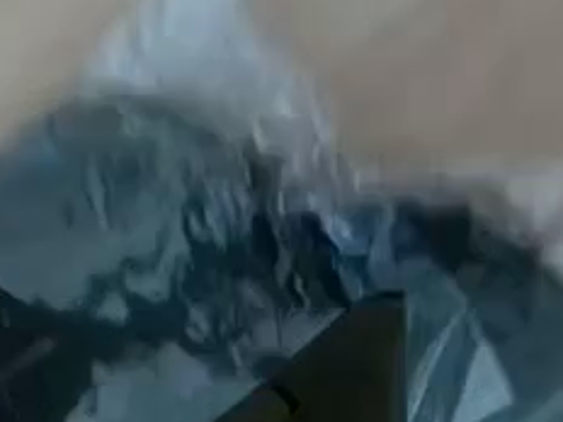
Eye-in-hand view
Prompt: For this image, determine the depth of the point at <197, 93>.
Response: Close to 15.4 cm.

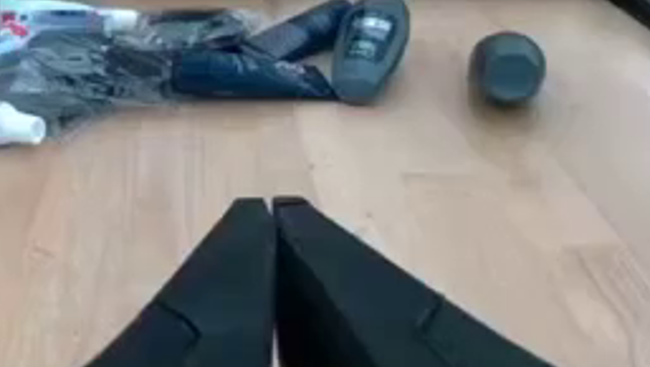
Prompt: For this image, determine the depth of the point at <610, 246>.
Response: Close to 41.3 cm.

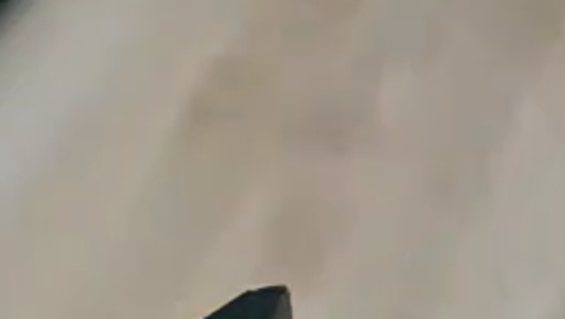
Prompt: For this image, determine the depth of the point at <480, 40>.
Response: Close to 31.7 cm.

